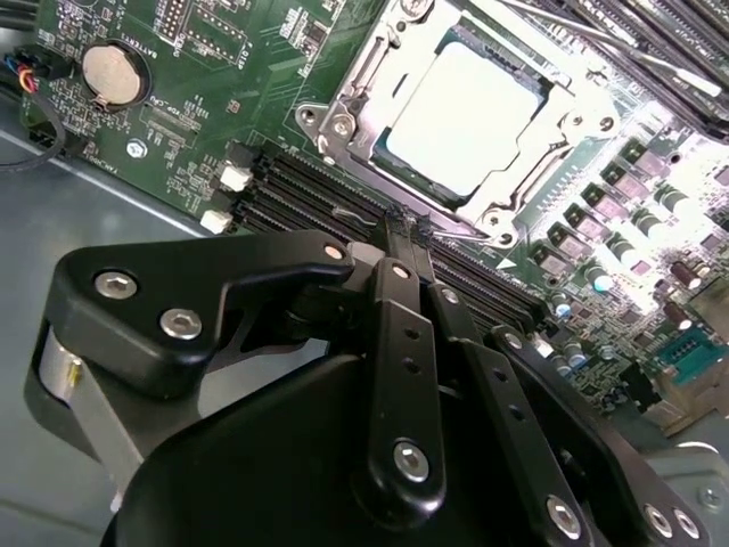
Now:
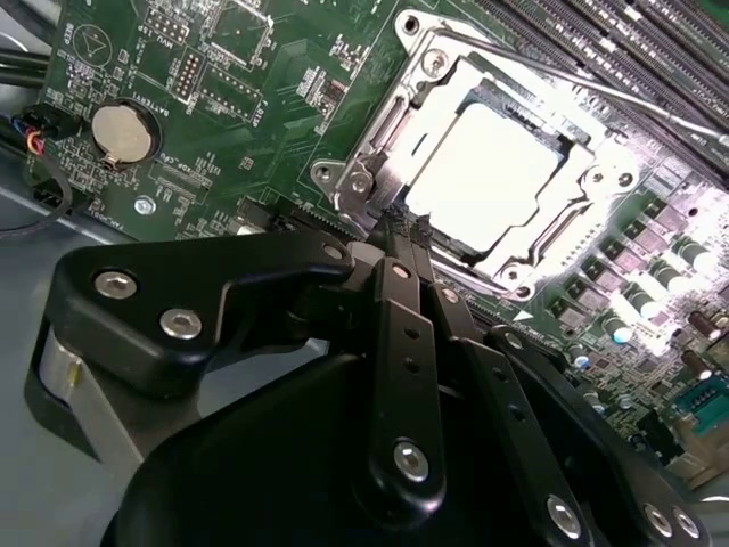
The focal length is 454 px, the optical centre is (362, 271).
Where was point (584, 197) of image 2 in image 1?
[565, 142]
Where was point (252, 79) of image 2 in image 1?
[236, 20]
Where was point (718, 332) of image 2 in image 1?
[698, 281]
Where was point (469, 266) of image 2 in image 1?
[451, 211]
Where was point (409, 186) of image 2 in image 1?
[390, 127]
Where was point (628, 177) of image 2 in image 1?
[609, 121]
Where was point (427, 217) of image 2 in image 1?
[409, 160]
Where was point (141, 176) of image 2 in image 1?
[133, 119]
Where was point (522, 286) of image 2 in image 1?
[504, 233]
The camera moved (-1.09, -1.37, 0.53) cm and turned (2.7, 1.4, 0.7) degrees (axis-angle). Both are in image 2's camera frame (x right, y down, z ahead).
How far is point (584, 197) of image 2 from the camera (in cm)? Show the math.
In image 1: (565, 142)
Lens distortion: small
With the camera's turn undone = (565, 142) rotated by (-2.7, -1.4, -0.7) degrees = (548, 164)
Disparity in x = 548 - 584 = -36 px
Pixels from centre = 548 - 362 = 186 px
Depth = (focal length × move right - pixels from centre × move ahead) / disparity = (454 × (-1.09) - 186 × 0.53) / (-36) = (-494.86 - 98.58) / (-36) = -593.44 / (-36) = 16.5 cm
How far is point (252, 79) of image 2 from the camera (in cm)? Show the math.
In image 1: (236, 20)
Lens distortion: small
With the camera's turn undone = (236, 20) rotated by (-2.7, -1.4, -0.7) degrees = (224, 47)
Disparity in y = 47 - 79 = -32 px
Pixels from centre = 47 - 271 = -224 px
Depth = (focal length × move down - pixels from centre × move ahead) / disparity = (454 × (-1.37) - (-224) × 0.53) / (-32) = (-621.98 - (-118.72)) / (-32) = -503.26 / (-32) = 15.7 cm
